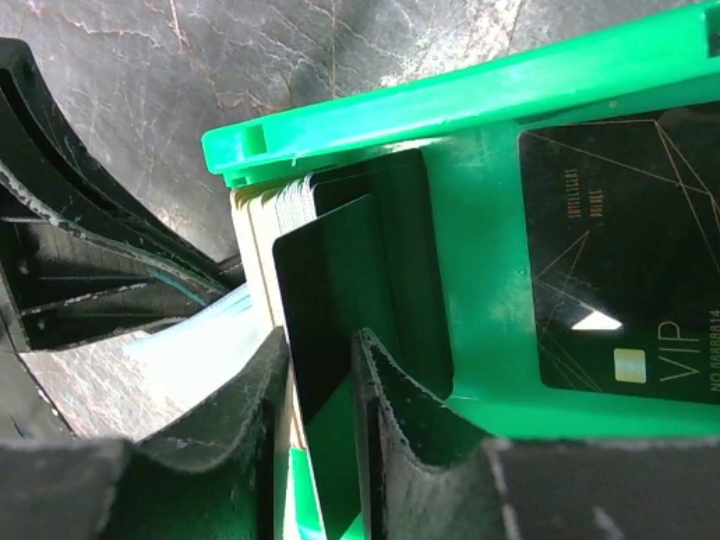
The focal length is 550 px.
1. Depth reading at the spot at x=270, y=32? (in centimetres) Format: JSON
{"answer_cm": 20.6}
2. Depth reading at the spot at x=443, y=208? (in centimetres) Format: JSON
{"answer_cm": 18.6}
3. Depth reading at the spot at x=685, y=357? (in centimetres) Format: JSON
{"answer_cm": 16.2}
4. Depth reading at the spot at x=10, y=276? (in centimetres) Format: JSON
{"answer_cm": 17.0}
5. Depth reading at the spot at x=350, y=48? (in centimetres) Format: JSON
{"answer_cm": 19.1}
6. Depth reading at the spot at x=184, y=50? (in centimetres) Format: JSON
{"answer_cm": 22.9}
